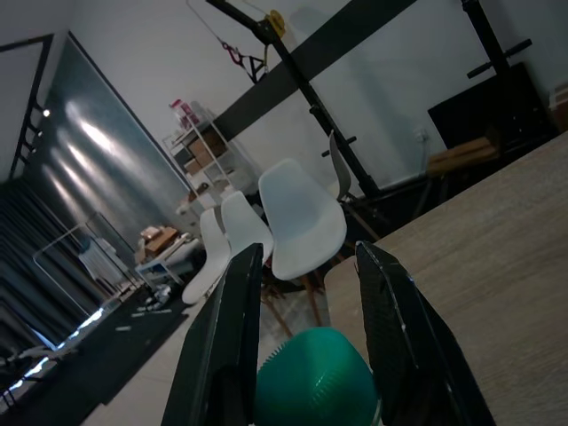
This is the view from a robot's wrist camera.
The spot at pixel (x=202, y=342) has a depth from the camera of 7 centimetres.
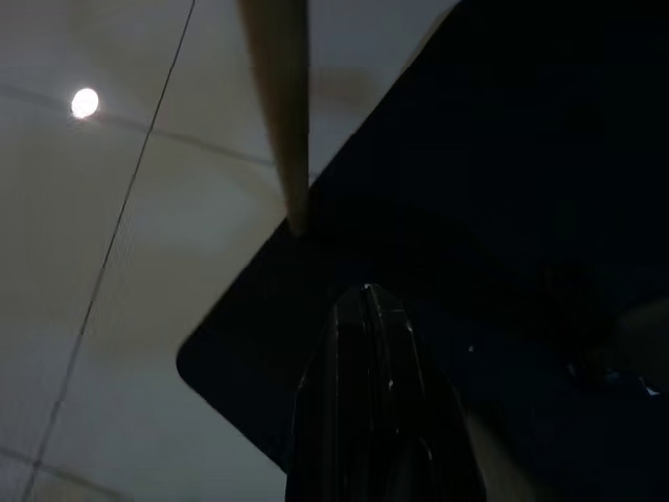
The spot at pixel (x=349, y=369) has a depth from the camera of 8 centimetres.
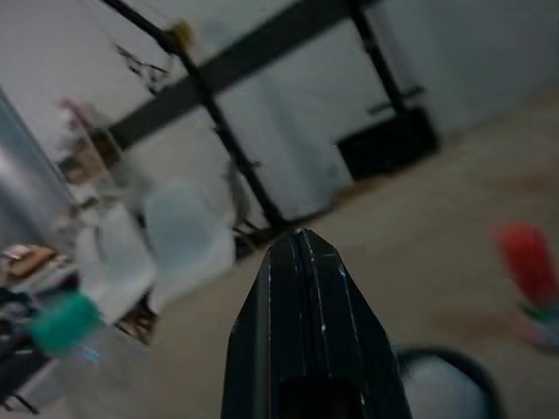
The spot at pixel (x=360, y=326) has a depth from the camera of 7 centimetres.
